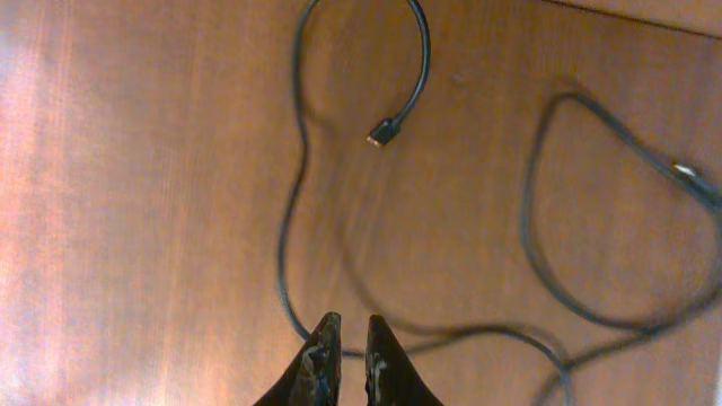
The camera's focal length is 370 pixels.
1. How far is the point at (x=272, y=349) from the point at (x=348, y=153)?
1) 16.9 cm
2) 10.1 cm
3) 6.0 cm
1
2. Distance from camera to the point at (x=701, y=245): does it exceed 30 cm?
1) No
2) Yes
2
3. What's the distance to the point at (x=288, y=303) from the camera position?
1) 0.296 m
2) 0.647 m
1
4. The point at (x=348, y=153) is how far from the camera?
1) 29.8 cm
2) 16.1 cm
1
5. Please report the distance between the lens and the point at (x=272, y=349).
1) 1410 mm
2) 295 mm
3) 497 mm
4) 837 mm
2
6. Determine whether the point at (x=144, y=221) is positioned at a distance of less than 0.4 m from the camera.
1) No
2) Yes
2
